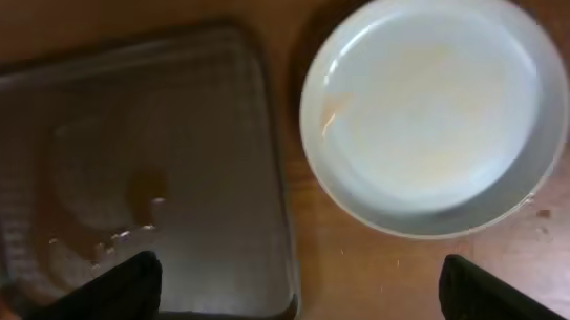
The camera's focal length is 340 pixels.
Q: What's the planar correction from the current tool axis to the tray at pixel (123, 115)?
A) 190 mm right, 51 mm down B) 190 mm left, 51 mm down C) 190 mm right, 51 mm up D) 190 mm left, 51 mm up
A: B) 190 mm left, 51 mm down
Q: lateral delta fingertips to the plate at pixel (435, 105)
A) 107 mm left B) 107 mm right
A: B) 107 mm right
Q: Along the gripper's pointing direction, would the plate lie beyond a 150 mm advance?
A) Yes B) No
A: A) Yes
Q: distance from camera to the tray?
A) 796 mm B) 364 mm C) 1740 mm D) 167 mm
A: B) 364 mm
